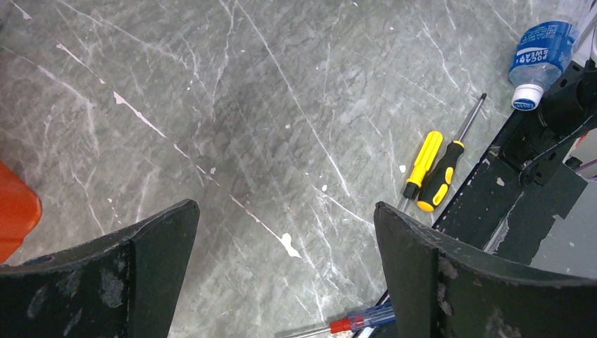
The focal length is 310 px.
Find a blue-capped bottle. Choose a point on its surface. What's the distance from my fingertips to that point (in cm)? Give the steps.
Where the fingertips would meet: pixel (285, 206), depth ~ 14.9 cm
Blue-capped bottle: pixel (541, 58), depth ~ 38.8 cm
Ahead = object depth - fingertip depth = 38.8 - 14.9 = 23.9 cm
Right of the fingertips ~ 32.1 cm
Down from the fingertips ~ -16.3 cm
Distance = sqrt(ahead**2 + right**2 + down**2) = sqrt(23.9**2 + 32.1**2 + (-16.3)**2) = 43.2 cm
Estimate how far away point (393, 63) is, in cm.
43.6
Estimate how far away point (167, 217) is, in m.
0.115
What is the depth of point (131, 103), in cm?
40.1
